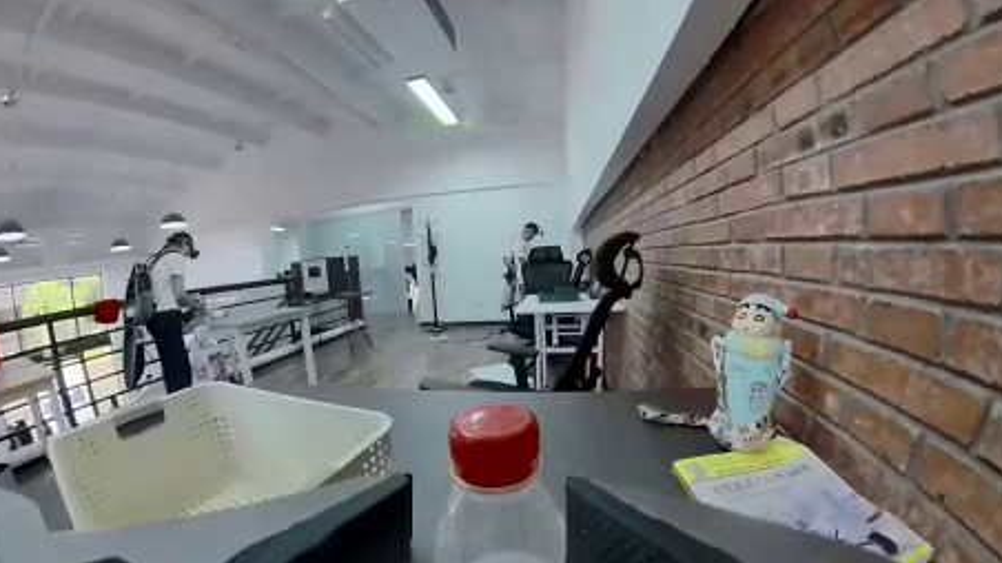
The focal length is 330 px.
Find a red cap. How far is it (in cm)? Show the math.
Position in the image: (495, 444)
Edge pixels: (451, 447), (539, 447)
Size in pixels = 539 − 451 = 88 px
Physical size ≈ 2.9 cm
Distance = focal length × physical size ÷ size in pixels = 330 × 2.9 ÷ 88 = 10.9 cm
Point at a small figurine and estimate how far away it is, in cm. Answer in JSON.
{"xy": [752, 357], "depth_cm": 37.6}
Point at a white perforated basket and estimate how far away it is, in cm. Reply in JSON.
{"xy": [205, 448], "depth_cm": 38.9}
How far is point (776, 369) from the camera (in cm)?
36.7
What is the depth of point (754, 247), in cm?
52.5
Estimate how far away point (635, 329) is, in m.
1.57
